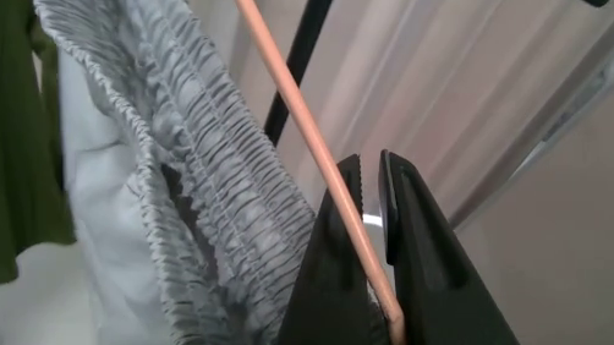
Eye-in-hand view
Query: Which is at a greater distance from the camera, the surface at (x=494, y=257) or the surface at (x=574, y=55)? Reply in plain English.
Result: I think the surface at (x=494, y=257).
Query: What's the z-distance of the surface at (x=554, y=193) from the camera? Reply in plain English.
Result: Roughly 112.2 centimetres from the viewpoint.
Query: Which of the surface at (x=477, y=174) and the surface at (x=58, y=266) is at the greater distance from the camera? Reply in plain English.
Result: The surface at (x=477, y=174) sits farther back.
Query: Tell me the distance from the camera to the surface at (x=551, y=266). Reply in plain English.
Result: Around 108.5 centimetres.
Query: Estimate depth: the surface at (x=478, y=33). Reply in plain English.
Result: Maybe 110.3 centimetres.
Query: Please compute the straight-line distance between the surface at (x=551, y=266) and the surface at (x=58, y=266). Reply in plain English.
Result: Straight line: 138.6 centimetres.
